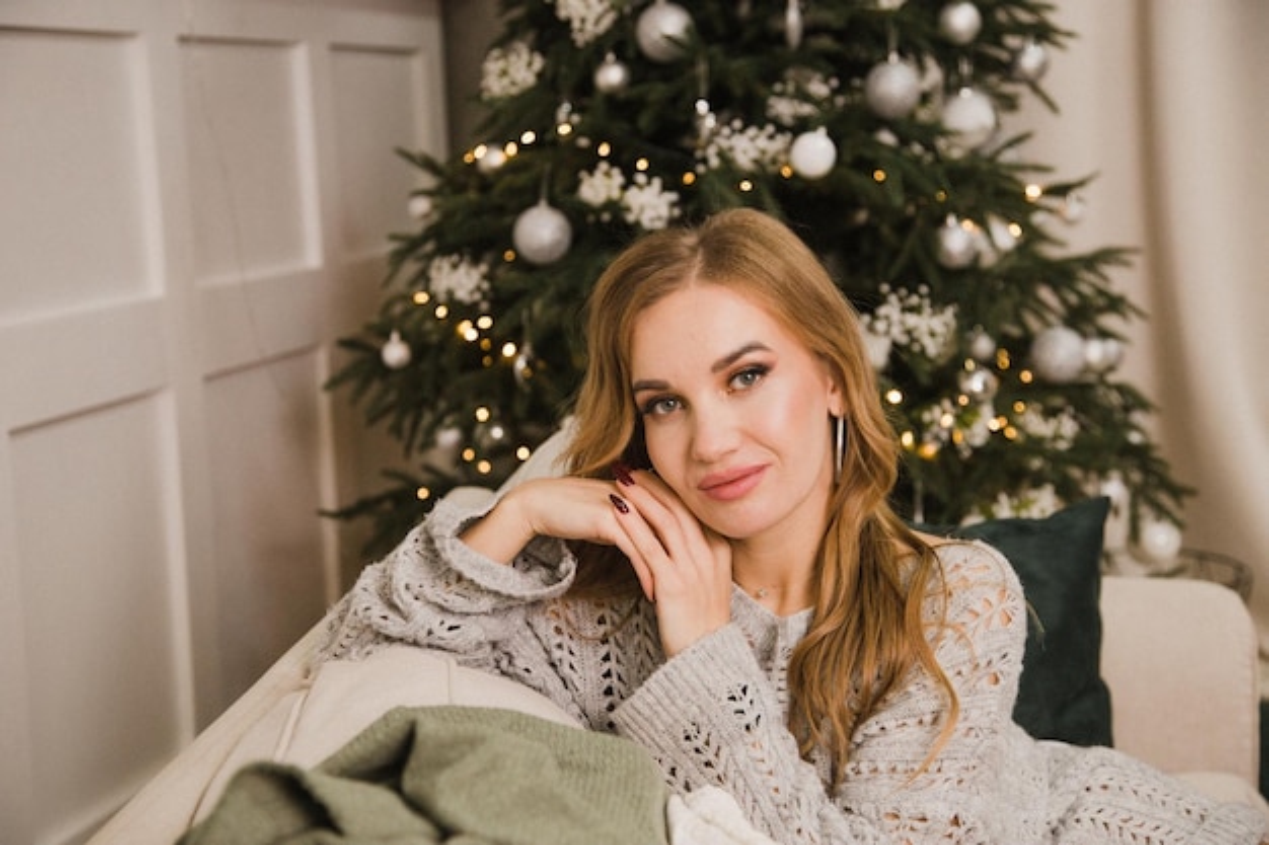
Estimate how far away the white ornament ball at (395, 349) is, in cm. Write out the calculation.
Opposite edges: (394, 329), (394, 370)
Actual size: about 7.8 cm
Size in pixels = 370 - 329 = 41 px
Focal length: about 1450 px
Depth = focal length * actual size / size in pixels = 1450 * 7.8 / 41 = 275.9 cm
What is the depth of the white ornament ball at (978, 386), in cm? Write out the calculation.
Opposite edges: (958, 384), (998, 384)
Actual size: about 7.5 cm
Size in pixels = 998 - 958 = 40 px
Depth = focal length * actual size / size in pixels = 1450 * 7.5 / 40 = 271.9 cm
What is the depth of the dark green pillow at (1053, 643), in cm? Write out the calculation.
Opposite edges: (1087, 497), (1087, 746)
Actual size: about 32.3 cm
Size in pixels = 746 - 497 = 249 px
Depth = focal length * actual size / size in pixels = 1450 * 32.3 / 249 = 188.1 cm
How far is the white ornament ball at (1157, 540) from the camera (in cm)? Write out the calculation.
Opposite edges: (1160, 519), (1160, 567)
Actual size: about 9.9 cm
Size in pixels = 567 - 519 = 48 px
Depth = focal length * actual size / size in pixels = 1450 * 9.9 / 48 = 299.1 cm
